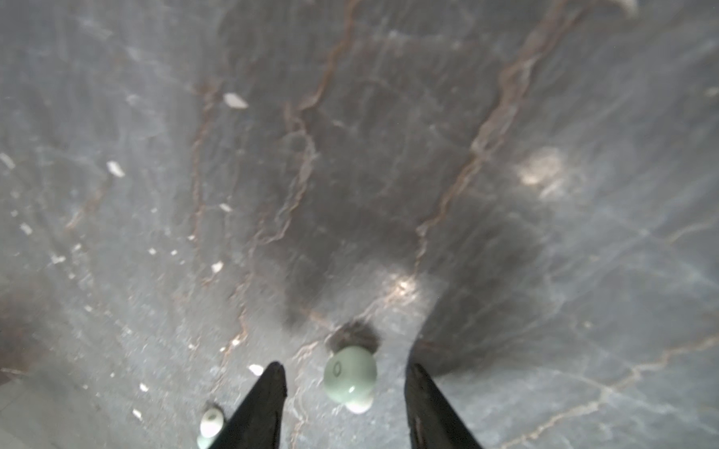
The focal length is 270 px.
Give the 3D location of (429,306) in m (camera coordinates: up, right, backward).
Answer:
(-0.024, 0.021, -0.084)

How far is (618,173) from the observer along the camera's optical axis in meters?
0.057

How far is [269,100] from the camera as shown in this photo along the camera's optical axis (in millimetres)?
68

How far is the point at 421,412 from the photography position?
7.7 centimetres

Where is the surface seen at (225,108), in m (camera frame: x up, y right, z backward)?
(0.030, -0.037, -0.071)

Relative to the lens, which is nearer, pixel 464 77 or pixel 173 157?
pixel 464 77

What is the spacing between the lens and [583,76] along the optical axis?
5.2cm

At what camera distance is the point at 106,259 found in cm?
11.8

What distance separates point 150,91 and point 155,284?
80 millimetres

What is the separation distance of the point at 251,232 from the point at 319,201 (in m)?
0.028

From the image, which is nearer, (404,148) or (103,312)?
(404,148)

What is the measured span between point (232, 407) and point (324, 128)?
0.160m

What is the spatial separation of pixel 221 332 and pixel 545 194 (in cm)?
13.0

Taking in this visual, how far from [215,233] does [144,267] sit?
0.050m

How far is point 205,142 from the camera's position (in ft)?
0.255

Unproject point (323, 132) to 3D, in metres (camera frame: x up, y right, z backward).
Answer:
(0.022, -0.009, -0.068)

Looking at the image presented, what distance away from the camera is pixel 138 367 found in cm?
16.1

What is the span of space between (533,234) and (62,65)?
0.141 meters

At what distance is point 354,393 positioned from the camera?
3.49 inches

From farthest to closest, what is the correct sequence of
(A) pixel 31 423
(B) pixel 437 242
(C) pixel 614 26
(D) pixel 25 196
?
1. (A) pixel 31 423
2. (D) pixel 25 196
3. (B) pixel 437 242
4. (C) pixel 614 26

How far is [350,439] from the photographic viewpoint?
0.434ft

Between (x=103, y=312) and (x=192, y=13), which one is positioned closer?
(x=192, y=13)

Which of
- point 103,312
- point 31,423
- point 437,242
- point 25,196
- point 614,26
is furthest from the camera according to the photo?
point 31,423
